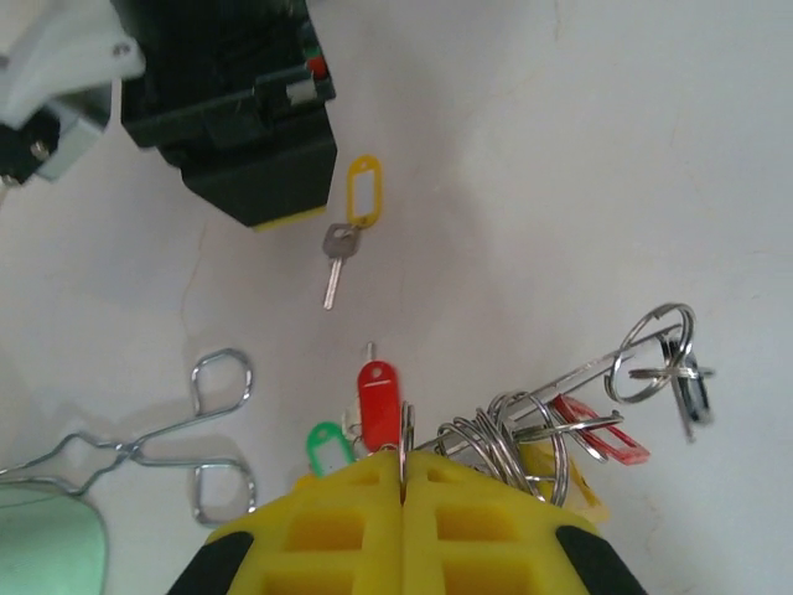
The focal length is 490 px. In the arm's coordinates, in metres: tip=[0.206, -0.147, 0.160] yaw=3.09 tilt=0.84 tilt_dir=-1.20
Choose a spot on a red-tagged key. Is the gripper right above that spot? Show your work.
Red-tagged key: at (378, 383)
Spot straight below the gripper: (540, 459)
Offset right in the picture ≈ -0.080 m
Offset up in the picture ≈ 0.039 m
Picture right, in the arm's axes = (cos(yaw), sin(yaw)) = (cos(3.09), sin(3.09)) = (-0.999, 0.052)
Picture up, in the arm's axes = (-sin(yaw), cos(yaw)) = (-0.052, -0.999)
Move = offset right × picture right + offset up × picture up = -0.080 × (-0.999, 0.052) + 0.039 × (-0.052, -0.999) = (0.078, -0.043) m
New position = tip + move = (0.206, -0.147) + (0.078, -0.043) = (0.284, -0.190) m
Distance to move = √(0.078² + (-0.043)²) = 0.089 m
Lined up (within 0.02 m)? 0.089 ≥ 0.02, so no
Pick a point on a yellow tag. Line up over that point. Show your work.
Yellow tag: at (364, 176)
Spot straight below the gripper: (540, 459)
Offset right in the picture ≈ -0.088 m
Offset up in the picture ≈ 0.164 m
Picture right, in the arm's axes = (cos(yaw), sin(yaw)) = (cos(3.09), sin(3.09)) = (-0.999, 0.052)
Picture up, in the arm's axes = (-sin(yaw), cos(yaw)) = (-0.052, -0.999)
Move = offset right × picture right + offset up × picture up = -0.088 × (-0.999, 0.052) + 0.164 × (-0.052, -0.999) = (0.079, -0.168) m
New position = tip + move = (0.206, -0.147) + (0.079, -0.168) = (0.285, -0.315) m
Distance to move = √(0.079² + (-0.168)²) = 0.186 m
Lined up already (within 0.02 m)? 0.186 ≥ 0.02, so no
